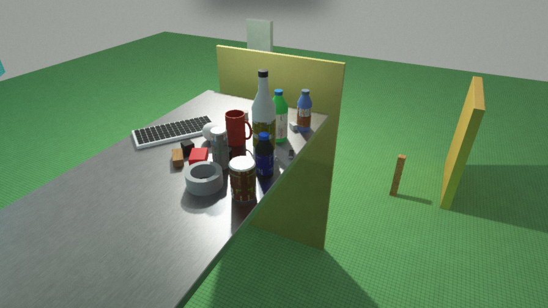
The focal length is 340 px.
* **camera depth of the block seen at (177, 157):** 111 cm
* **viewer distance to the bottle seen at (281, 116):** 119 cm
* **greater camera distance (the surface at (172, 137), the surface at (211, 140)):** the surface at (172, 137)
* **the can seen at (219, 146) camera depth:** 104 cm
* **the surface at (188, 241) depth (from camera):** 84 cm
* **camera range gap the surface at (145, 140) over the surface at (199, 177):** 17 cm
* **the surface at (293, 93) vs the surface at (189, 153) farther:** the surface at (293, 93)
* **range the block seen at (177, 157) to the can seen at (219, 146):** 17 cm
